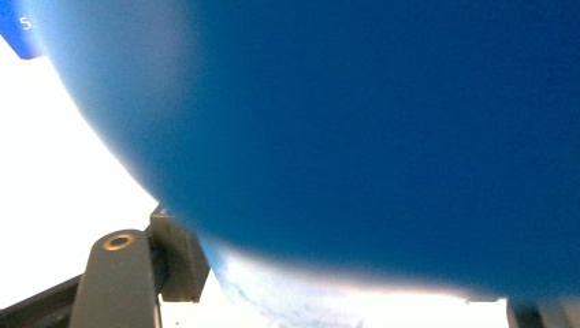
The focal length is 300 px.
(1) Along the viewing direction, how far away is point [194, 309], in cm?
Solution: About 14.4 centimeters
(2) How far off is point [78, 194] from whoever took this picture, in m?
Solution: About 0.188 meters
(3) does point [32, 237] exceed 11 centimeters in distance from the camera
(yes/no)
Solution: Yes
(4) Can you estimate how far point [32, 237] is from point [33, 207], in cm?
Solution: About 2.2 centimeters
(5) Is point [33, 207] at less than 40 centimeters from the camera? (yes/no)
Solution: Yes
